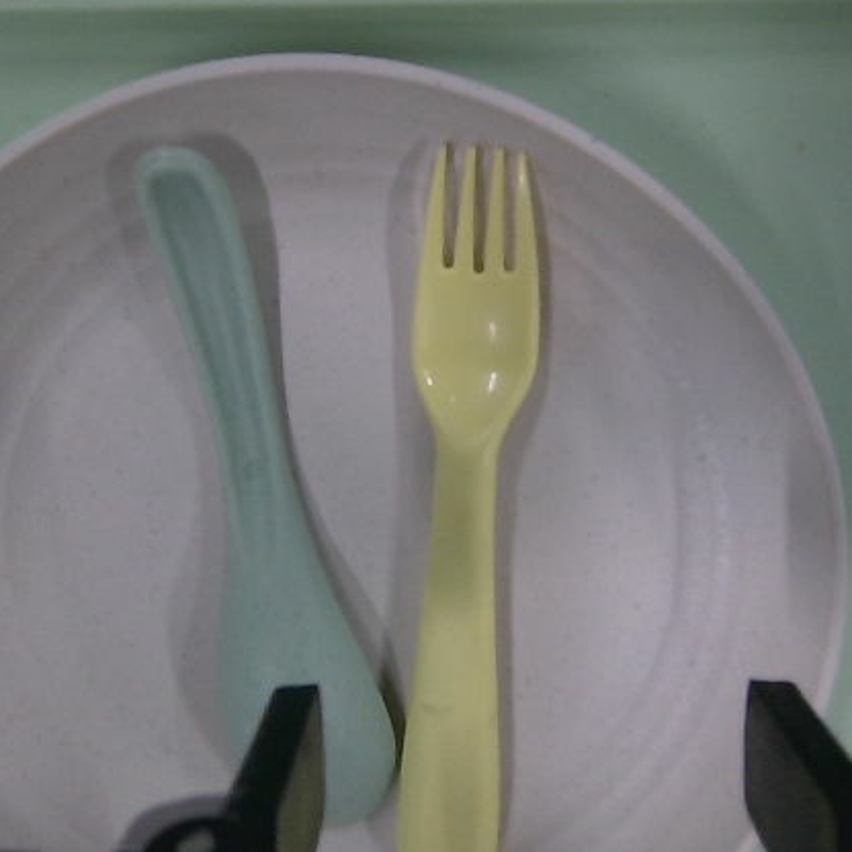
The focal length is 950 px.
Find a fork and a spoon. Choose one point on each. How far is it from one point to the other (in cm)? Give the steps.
Fork: at (478, 283), depth ≈ 18.3 cm
Spoon: at (285, 635), depth ≈ 20.1 cm
Difference in the image plane ≈ 8.3 cm
Depth difference = 20.1 − 18.3 = 1.8 cm
Straight-line distance = √(difference in the image plane² + depth difference²) = √(8.3² + 1.8²) = 8.5 cm
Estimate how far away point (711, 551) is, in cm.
20.0
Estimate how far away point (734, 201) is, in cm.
19.1
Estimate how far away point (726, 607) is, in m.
0.202
